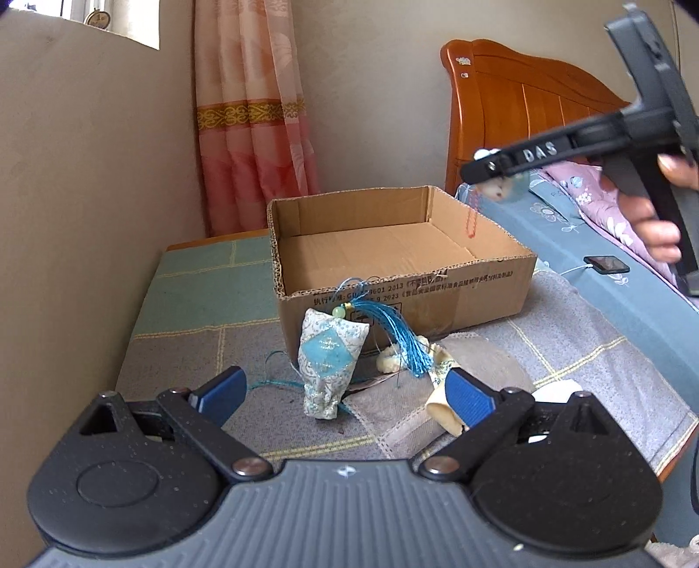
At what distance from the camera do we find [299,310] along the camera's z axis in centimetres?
24.0

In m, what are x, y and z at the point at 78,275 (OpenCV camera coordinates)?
(-0.251, -0.017, 0.230)

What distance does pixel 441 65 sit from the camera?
108.0 cm

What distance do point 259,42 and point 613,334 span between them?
3.095ft

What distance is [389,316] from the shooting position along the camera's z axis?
25.1 centimetres

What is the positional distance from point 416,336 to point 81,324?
30.9 centimetres

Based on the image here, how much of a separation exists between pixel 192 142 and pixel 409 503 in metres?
0.87

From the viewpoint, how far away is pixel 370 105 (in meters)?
1.13

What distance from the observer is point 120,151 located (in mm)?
316

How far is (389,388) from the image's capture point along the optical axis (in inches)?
9.50

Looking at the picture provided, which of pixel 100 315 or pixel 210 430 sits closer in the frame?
pixel 210 430

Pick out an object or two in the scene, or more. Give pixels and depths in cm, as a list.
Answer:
- blue tassel (402,345): 25.3 cm
- phone (607,264): 64.5 cm
- pink curtain (254,131): 74.6 cm
- wooden bed (524,114): 109.5 cm
- open cardboard box (481,280): 27.5 cm
- patterned sachet (330,363): 22.6 cm

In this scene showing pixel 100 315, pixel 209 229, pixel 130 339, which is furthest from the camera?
pixel 209 229

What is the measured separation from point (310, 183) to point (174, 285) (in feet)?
2.36

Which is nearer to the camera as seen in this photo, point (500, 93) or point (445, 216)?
point (445, 216)

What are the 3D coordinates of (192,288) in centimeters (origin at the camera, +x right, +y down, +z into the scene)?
(-19.2, -0.6, 37.8)

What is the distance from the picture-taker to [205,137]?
2.350 ft

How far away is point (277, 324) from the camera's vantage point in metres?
0.33
